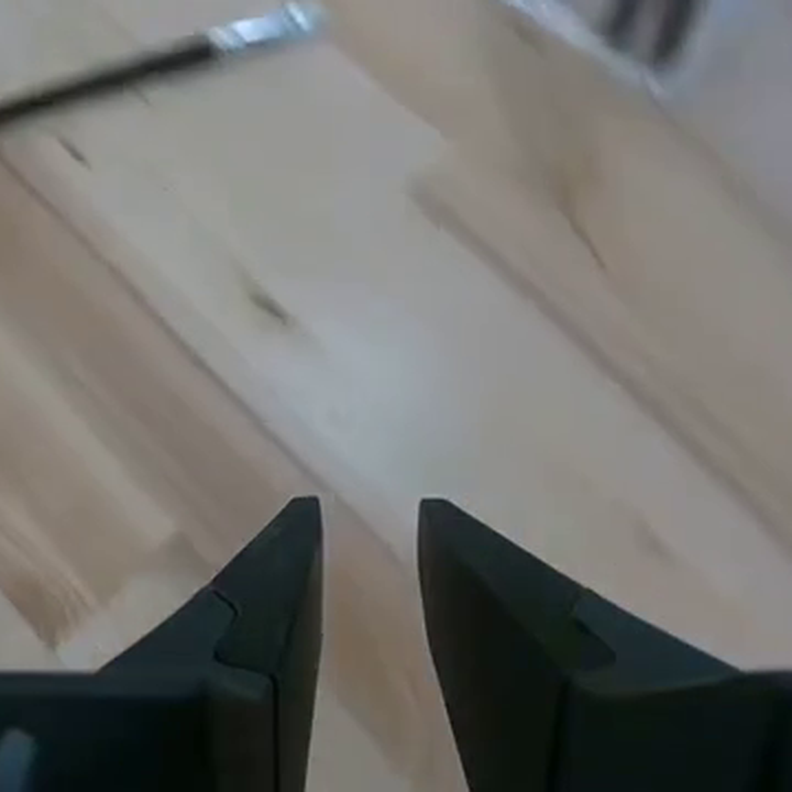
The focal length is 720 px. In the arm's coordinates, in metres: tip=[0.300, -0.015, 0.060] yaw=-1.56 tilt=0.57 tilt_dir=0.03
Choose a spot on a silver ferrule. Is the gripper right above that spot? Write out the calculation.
Silver ferrule: pixel (238, 36)
Going straight down, the gripper lands at: (345, 534)
Offset right in the image ≈ -0.030 m
Offset up in the image ≈ 0.150 m
Image right, in the arm's axes = (cos(yaw), sin(yaw)) = (cos(-1.56), sin(-1.56)) = (0.011, -1.000)
Image up, in the arm's axes = (-sin(yaw), cos(yaw)) = (1.000, 0.011)
Move = offset right × image right + offset up × image up = -0.030 × (0.011, -1.000) + 0.150 × (1.000, 0.011) = (0.150, 0.032) m
Target = tip + move = (0.300, -0.015) + (0.150, 0.032) = (0.450, 0.017) m
Length of the move = √(0.150² + 0.032²) = 0.153 m
Lined up (within 0.02 m)? 0.153 ≥ 0.02, so no
